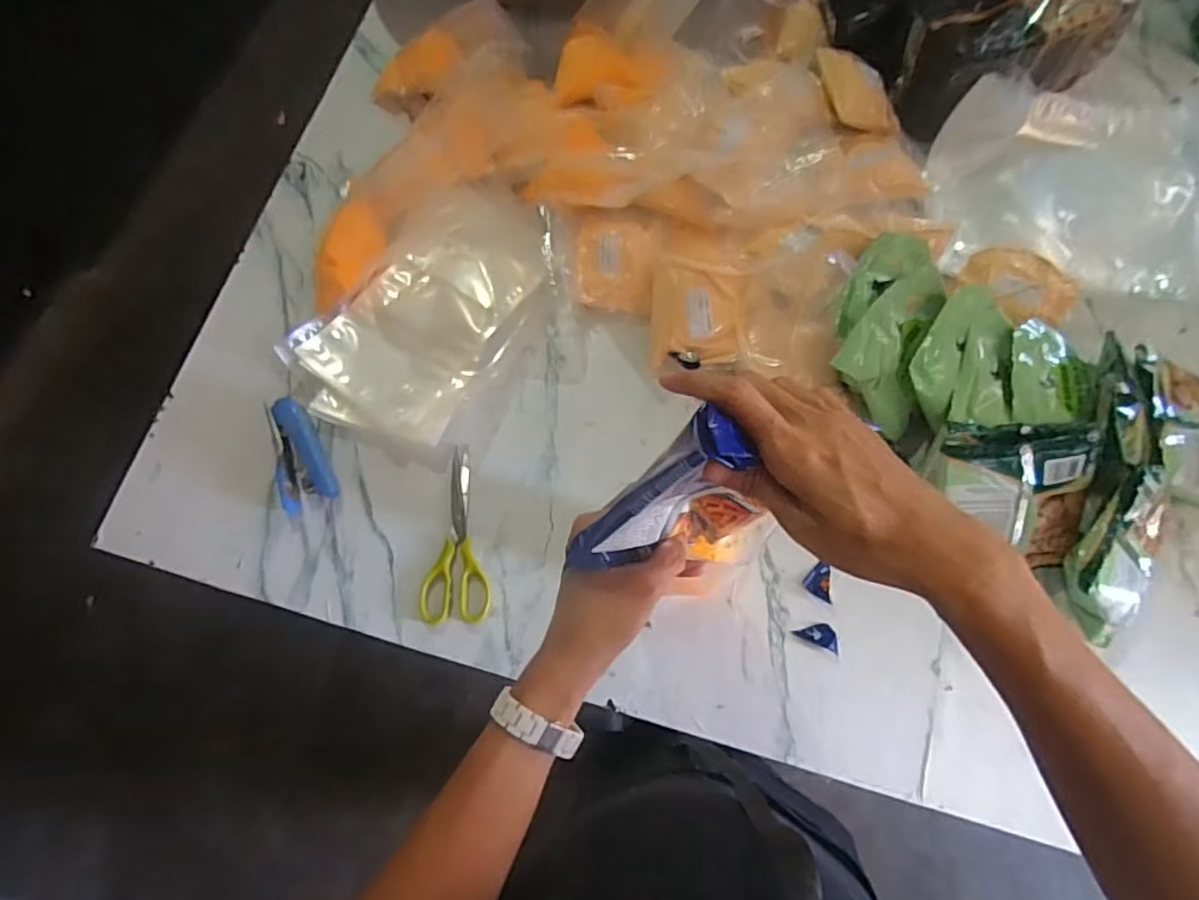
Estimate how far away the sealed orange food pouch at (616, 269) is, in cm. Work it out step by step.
Opposite edges: (618, 210), (618, 315)
Real span across the view ≈ 11.8 cm
Apparent span = 315 − 210 = 105 px
Focal length ≈ 620 px
Distance from the camera = focal length × real span / apparent span = 620 × 11.8 / 105 = 69.7 cm
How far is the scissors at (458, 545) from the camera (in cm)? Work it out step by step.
Opposite edges: (461, 446), (461, 620)
Real span across the view ≈ 17.9 cm
Apparent span = 620 − 446 = 174 px
Distance from the camera = focal length × real span / apparent span = 620 × 17.9 / 174 = 63.8 cm
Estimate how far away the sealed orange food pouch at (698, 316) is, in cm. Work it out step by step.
Opposite edges: (700, 261), (701, 364)
Real span across the view ≈ 11.1 cm
Apparent span = √((701 − 700)² + (364 − 261)²) = 103 px
Distance from the camera = focal length × real span / apparent span = 620 × 11.1 / 103 = 66.8 cm
